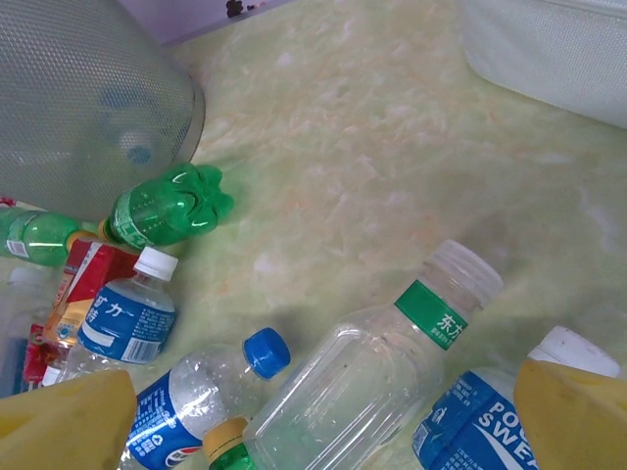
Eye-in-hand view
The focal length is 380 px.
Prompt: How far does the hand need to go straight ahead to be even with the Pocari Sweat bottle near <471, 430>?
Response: Roughly 4.0 cm ahead of the tips.

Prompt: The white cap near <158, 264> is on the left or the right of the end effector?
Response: Left, as far as I can tell.

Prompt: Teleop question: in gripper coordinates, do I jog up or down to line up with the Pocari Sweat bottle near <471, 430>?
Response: It's down.

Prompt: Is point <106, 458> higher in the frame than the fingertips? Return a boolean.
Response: False.

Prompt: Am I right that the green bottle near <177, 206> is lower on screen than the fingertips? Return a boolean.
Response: False.

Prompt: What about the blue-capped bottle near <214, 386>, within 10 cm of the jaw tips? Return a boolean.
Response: false

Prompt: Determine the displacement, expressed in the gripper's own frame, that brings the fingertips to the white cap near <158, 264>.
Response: The fingertips will meet the white cap near <158, 264> after a gripper-frame move of 13.0 cm left, 7.8 cm down and 20.0 cm forward.

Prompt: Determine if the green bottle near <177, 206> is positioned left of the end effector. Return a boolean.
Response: true

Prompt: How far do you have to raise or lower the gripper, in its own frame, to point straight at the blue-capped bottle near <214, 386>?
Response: Move 11.7 cm down.

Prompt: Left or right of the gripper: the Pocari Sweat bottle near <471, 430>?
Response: Hmm, right.

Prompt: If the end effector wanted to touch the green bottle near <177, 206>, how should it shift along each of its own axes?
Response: Move 11.3 cm left, 3.4 cm down and 21.8 cm forward.

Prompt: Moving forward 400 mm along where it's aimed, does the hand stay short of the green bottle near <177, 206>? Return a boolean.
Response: false

